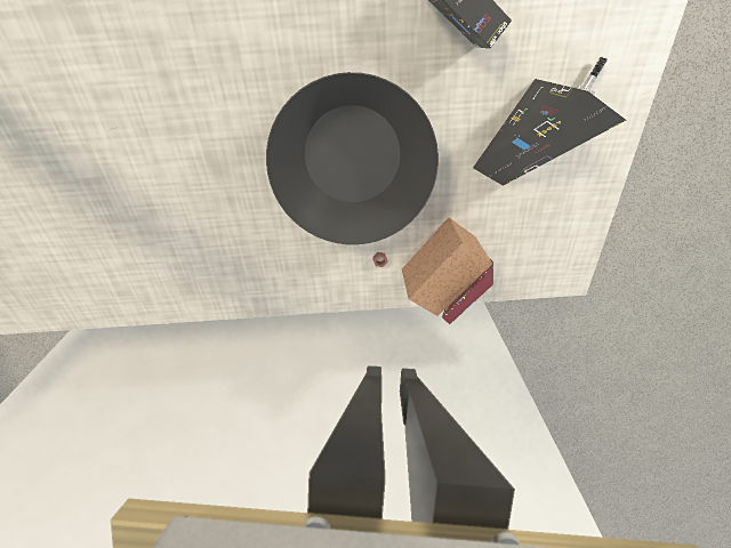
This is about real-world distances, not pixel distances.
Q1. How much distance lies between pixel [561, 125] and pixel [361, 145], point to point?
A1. 181 mm

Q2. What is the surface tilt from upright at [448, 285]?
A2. 90°

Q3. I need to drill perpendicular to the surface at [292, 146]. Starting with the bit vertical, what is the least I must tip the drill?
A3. 53°

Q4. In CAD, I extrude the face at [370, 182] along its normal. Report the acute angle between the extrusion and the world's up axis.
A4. 0°

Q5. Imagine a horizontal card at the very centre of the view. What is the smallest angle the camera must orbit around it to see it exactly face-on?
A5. 33°

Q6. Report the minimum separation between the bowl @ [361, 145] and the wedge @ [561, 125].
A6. 67 mm

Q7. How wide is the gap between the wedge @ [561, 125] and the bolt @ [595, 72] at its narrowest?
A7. 8 mm

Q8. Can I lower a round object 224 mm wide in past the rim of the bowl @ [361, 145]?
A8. no

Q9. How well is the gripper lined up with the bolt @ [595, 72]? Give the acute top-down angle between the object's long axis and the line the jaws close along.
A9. 73°

